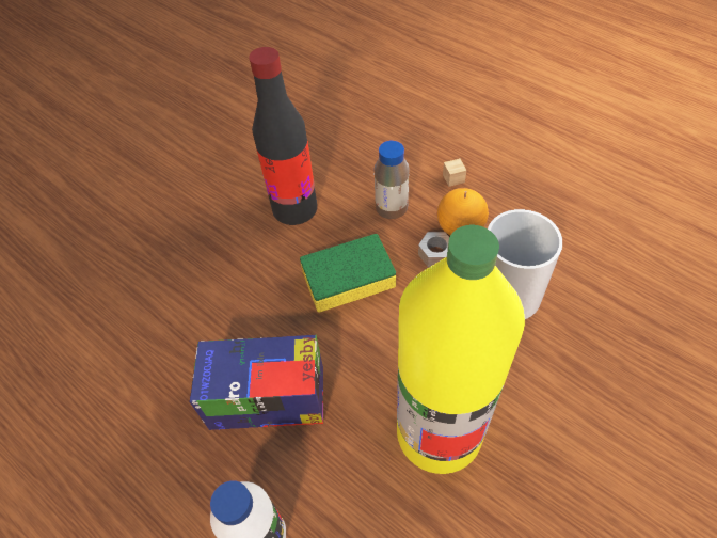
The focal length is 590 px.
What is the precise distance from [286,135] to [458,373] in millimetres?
369

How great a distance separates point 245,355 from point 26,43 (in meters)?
0.80

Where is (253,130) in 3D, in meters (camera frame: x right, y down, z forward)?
(-0.117, -0.155, 0.666)

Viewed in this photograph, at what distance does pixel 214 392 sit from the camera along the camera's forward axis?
0.56 metres

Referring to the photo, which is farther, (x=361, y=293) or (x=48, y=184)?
(x=48, y=184)

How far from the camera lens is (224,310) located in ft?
2.29

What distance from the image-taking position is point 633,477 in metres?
0.56

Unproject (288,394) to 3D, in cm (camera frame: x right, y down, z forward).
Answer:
(-6.5, 11.7, 55.4)

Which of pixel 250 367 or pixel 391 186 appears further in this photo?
pixel 391 186

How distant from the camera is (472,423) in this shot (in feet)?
1.55

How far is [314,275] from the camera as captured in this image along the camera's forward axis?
68.3 cm

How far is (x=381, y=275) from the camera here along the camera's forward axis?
2.227 ft

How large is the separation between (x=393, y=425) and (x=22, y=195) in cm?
59.7

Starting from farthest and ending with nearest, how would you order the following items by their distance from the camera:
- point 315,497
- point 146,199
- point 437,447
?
1. point 146,199
2. point 315,497
3. point 437,447

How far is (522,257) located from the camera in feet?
2.26

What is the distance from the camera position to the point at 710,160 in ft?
2.63

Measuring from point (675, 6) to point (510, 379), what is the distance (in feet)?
2.62
